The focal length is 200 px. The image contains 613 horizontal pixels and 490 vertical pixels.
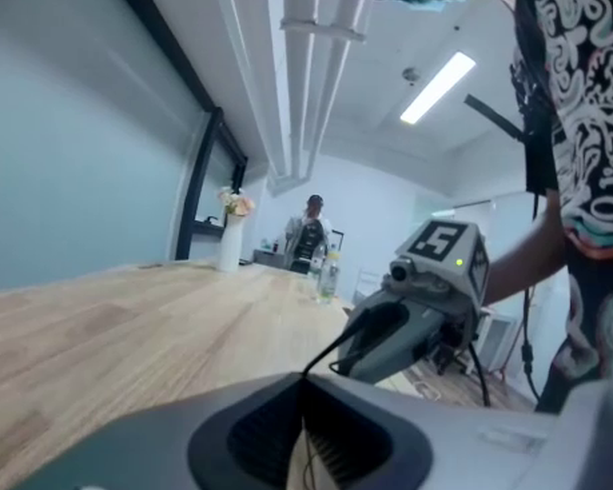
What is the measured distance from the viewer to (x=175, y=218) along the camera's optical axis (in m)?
1.26

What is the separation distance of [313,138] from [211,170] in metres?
1.08

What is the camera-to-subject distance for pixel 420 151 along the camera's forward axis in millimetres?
3461

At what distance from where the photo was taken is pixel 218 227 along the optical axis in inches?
79.28

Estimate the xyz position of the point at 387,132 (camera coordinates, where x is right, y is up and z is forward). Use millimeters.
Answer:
(1516, 2138, 3506)

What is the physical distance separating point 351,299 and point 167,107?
134.64 inches

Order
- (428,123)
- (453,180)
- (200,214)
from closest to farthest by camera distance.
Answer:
(200,214)
(428,123)
(453,180)

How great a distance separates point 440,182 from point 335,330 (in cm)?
428.3

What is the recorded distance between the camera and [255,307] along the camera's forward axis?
0.45m

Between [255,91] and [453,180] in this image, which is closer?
[255,91]

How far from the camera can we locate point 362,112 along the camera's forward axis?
3.21m

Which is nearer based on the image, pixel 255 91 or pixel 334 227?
pixel 255 91

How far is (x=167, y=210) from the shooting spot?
3.832 ft

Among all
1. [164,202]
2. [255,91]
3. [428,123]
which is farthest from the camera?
[428,123]

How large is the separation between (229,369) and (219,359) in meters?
0.02

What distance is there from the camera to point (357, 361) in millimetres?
150

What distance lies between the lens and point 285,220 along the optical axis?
3403mm

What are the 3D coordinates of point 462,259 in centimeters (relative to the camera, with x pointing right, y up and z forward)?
(13.4, -0.9, 14.9)

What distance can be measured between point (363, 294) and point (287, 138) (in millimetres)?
2544

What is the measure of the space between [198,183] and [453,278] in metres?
1.53

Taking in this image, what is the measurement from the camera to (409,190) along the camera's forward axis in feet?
11.59

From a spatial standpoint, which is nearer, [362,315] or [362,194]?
[362,315]

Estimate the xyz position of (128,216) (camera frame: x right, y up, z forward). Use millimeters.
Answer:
(-900, 175, 832)
